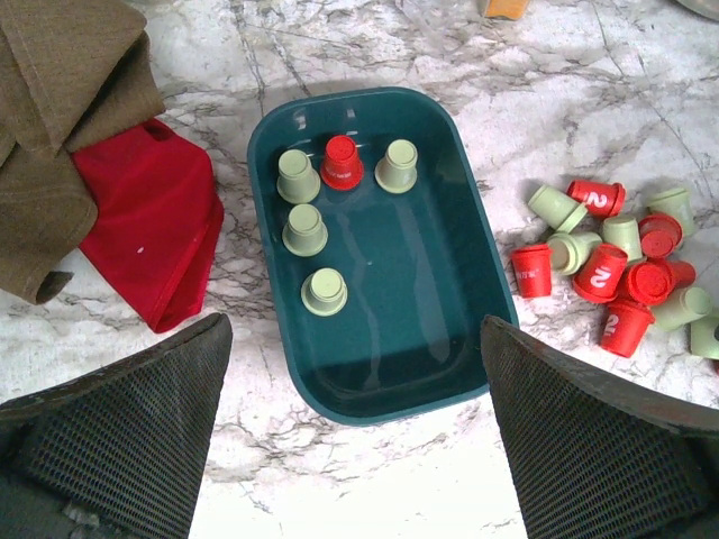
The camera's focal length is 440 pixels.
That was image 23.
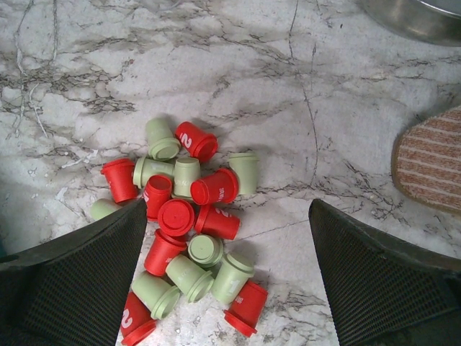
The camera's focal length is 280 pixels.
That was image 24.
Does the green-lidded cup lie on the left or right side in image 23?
right
